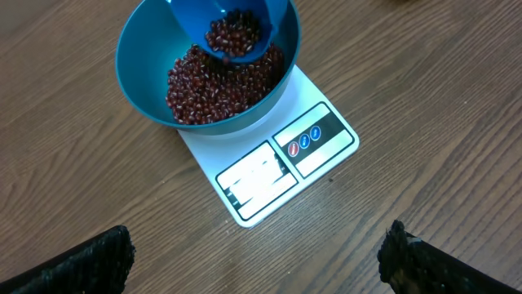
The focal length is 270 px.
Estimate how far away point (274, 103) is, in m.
0.24
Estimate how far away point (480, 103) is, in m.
0.28
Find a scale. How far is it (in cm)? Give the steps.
Pixel: (262, 162)
Edge pixels: (210, 182), (330, 104)
Span in pixels = √((330 - 210)² + (182 - 104)²) = 143 px
Physical span ≈ 15.2 cm
Distance from the camera = focal length × physical span / span in pixels = 270 × 15.2 / 143 = 28.7 cm
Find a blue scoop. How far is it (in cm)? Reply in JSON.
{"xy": [196, 12], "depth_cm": 27.2}
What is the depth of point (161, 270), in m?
0.27
